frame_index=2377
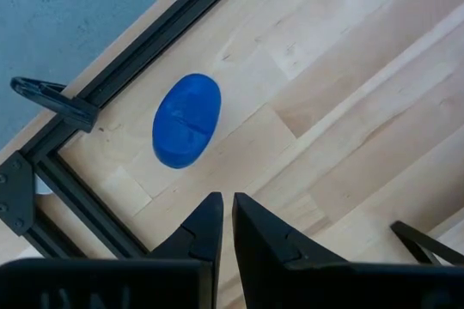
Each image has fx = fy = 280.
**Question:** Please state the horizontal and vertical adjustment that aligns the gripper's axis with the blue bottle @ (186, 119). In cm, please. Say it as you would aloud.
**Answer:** left: two centimetres / up: two centimetres

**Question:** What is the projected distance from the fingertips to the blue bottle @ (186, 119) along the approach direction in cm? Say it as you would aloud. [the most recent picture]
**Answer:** eight centimetres

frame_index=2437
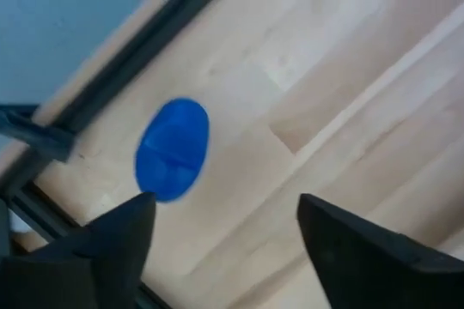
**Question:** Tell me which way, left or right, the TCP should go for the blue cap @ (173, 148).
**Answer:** left

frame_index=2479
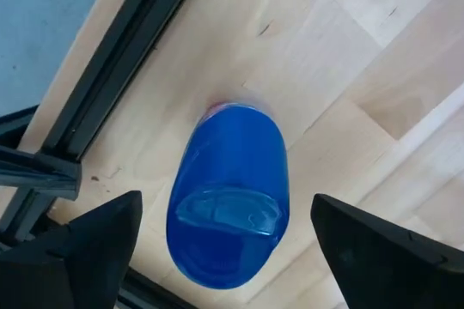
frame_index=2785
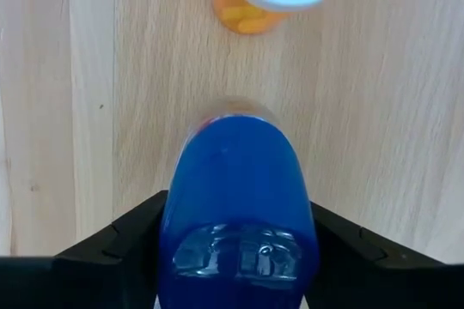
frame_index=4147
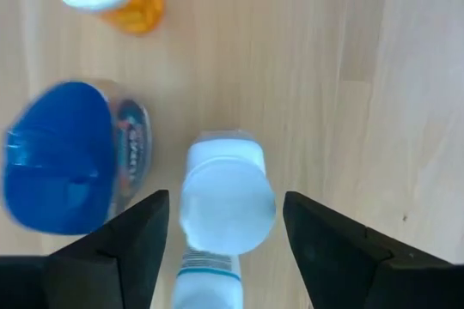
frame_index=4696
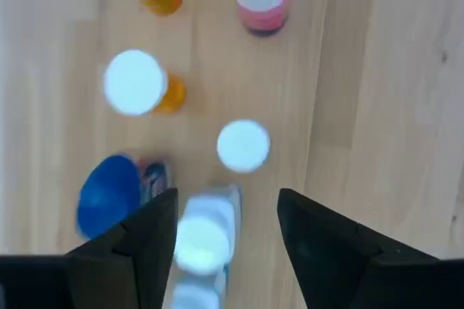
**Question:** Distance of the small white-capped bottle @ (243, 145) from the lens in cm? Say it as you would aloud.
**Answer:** eighteen centimetres

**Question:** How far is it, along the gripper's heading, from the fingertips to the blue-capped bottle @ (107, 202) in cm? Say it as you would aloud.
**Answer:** seven centimetres

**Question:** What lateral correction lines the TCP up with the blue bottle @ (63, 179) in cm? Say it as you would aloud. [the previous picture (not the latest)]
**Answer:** left: six centimetres

